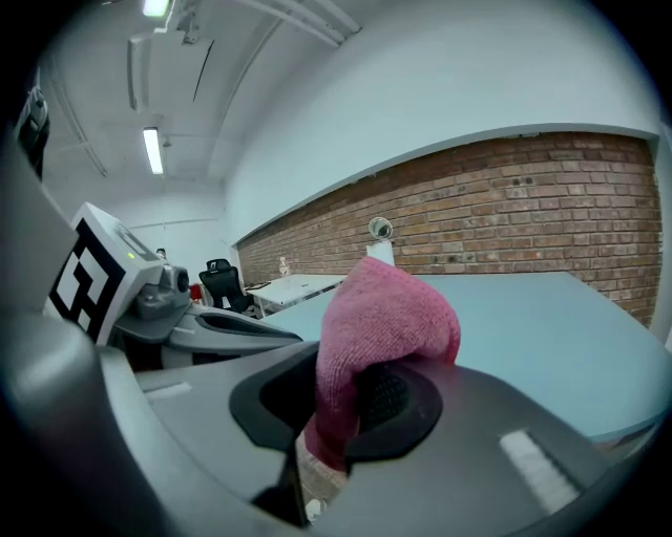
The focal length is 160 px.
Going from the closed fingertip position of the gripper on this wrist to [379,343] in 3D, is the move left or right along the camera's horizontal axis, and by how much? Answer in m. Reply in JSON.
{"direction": "right", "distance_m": 0.025}

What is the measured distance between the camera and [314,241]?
1484 mm

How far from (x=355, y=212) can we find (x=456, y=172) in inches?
27.15

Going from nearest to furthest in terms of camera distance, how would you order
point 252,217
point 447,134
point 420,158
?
1. point 447,134
2. point 420,158
3. point 252,217

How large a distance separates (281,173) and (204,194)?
3373 millimetres

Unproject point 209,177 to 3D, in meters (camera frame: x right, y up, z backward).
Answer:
(-3.370, 2.279, -3.114)

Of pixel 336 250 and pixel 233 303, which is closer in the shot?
pixel 336 250

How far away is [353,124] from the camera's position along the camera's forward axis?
82.9 cm

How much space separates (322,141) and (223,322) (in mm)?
1340

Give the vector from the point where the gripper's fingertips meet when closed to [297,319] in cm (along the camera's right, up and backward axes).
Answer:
(-14.5, -14.5, -44.6)

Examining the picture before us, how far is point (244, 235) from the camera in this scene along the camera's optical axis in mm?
2527

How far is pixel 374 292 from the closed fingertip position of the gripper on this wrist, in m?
0.05

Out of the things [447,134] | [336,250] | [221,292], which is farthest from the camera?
[221,292]

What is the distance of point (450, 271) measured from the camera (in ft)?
2.47

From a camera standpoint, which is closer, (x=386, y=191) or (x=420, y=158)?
(x=420, y=158)

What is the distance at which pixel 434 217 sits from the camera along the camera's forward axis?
0.77m

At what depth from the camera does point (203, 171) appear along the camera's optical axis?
2772 mm

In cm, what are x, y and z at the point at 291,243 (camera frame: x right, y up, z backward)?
(-55.2, 24.8, -177.1)

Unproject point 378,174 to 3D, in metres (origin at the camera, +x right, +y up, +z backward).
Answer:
(0.256, 0.594, -0.937)

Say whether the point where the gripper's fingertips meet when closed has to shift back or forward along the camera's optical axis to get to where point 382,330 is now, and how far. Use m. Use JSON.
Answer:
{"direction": "back", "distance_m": 0.038}

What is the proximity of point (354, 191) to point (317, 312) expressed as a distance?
894 mm

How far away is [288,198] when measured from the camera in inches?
56.25

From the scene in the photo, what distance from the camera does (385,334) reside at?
68 mm

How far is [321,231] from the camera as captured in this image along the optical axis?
4.566ft

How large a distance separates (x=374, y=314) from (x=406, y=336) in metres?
0.02

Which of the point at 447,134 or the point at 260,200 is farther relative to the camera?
the point at 260,200

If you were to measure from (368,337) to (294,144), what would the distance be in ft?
5.63
